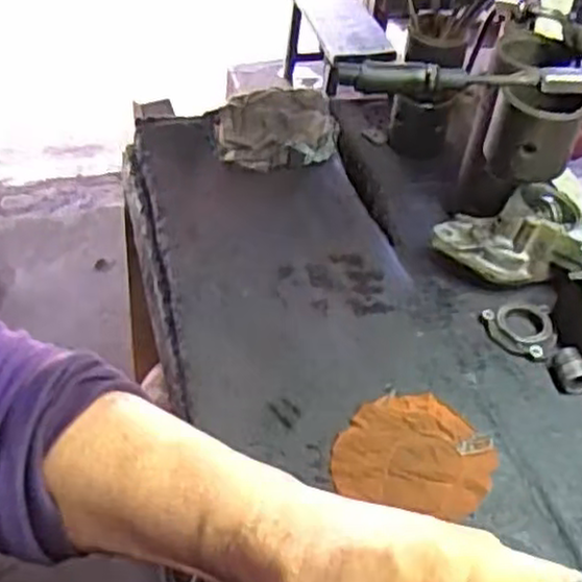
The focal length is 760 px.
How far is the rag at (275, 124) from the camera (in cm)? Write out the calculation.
Edge pixels: (214, 143), (338, 124)
Actual size ≈ 17.6 cm
Size in the image = √((338 − 214)² + (143 − 124)²) = 125 px
Distance from the camera = focal length × actual size / size in the image = 760 × 17.6 / 125 = 107.0 cm
